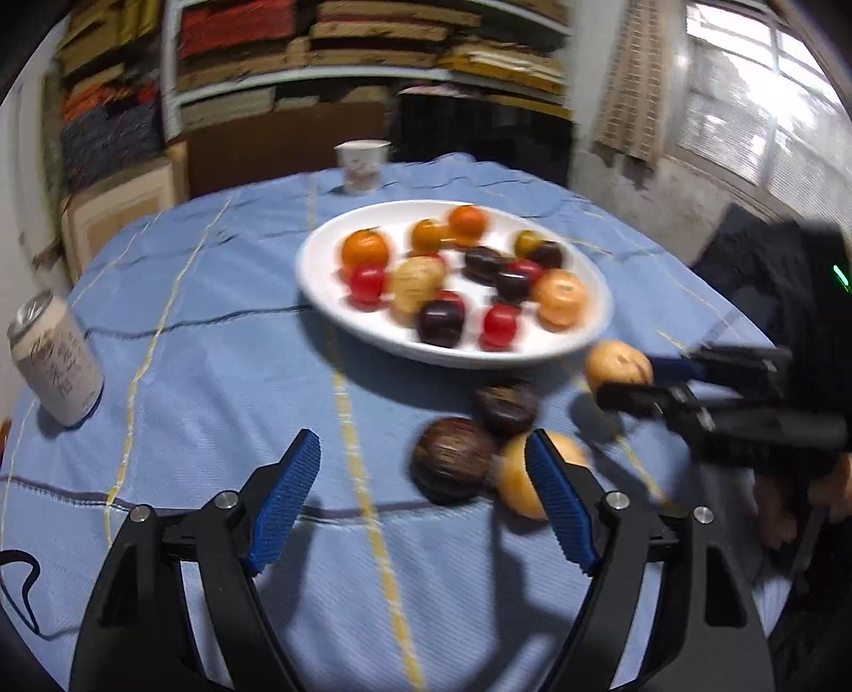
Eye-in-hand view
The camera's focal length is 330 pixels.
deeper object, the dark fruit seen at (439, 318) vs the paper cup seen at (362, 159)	The paper cup
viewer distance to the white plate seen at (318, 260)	24.6 cm
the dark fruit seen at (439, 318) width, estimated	2.5 cm
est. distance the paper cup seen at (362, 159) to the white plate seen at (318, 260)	27.6 cm
